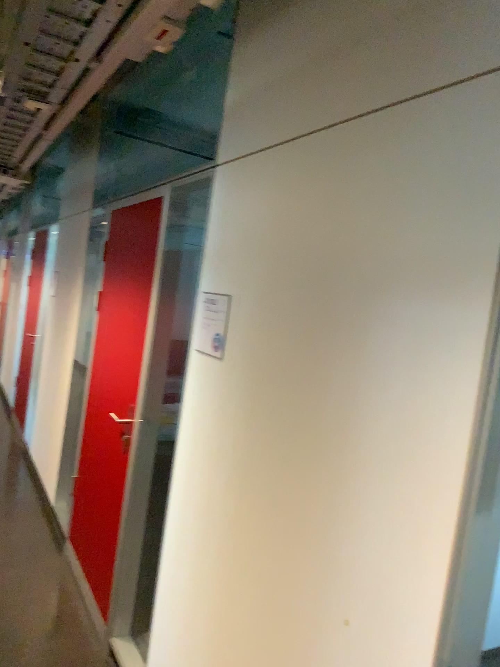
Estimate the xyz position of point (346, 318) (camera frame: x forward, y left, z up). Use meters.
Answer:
(1.24, -0.22, 0.02)

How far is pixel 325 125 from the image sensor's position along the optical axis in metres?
1.37

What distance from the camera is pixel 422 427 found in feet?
3.39

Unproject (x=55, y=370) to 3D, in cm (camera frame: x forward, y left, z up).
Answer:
(414, 145, -33)

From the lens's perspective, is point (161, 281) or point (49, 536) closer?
point (161, 281)

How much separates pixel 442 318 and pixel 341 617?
659 millimetres

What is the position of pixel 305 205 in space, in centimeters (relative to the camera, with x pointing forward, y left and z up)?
(143, -14, 31)

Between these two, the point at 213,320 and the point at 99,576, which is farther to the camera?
the point at 99,576

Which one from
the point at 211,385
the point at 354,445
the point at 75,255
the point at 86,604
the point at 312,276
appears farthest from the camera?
the point at 75,255

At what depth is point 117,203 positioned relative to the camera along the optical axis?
2951 mm

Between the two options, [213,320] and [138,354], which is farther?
[138,354]

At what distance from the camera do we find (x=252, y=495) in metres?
1.50

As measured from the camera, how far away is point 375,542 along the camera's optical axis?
3.61ft

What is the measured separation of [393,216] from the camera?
1.14 metres

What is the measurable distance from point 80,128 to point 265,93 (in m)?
2.67

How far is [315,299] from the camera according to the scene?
4.42 ft

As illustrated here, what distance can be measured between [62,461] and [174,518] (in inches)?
72.6

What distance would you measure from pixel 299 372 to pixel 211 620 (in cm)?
84

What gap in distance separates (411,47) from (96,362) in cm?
239

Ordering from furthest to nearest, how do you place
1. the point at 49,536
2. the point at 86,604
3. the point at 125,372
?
the point at 49,536 → the point at 86,604 → the point at 125,372

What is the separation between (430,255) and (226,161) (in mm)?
1014

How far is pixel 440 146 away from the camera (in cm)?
105

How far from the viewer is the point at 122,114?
388 cm
